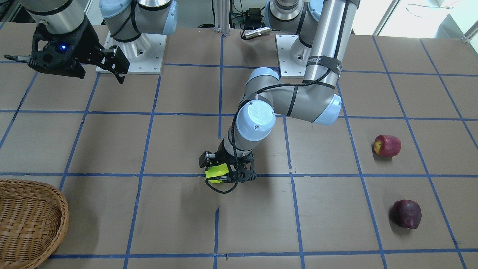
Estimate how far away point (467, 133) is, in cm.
98.3
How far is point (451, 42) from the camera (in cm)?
122.9
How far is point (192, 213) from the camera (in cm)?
79.1
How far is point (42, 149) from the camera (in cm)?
86.9
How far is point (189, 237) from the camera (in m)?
0.750
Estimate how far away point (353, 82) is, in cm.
108.7
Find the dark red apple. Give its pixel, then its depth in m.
(407, 213), 0.750 m
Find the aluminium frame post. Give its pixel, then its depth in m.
(221, 7), 1.090 m
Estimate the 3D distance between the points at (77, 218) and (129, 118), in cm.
36.4
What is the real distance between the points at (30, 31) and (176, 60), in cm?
67.2
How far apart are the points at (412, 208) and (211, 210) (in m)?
0.593
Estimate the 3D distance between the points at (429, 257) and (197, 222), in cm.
68.6
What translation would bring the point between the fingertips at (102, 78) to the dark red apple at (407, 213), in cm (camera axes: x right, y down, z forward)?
80.8, 35.8, 14.0
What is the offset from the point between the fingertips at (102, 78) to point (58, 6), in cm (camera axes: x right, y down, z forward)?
4.4, -6.4, -20.9
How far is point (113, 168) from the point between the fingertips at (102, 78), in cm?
34.8
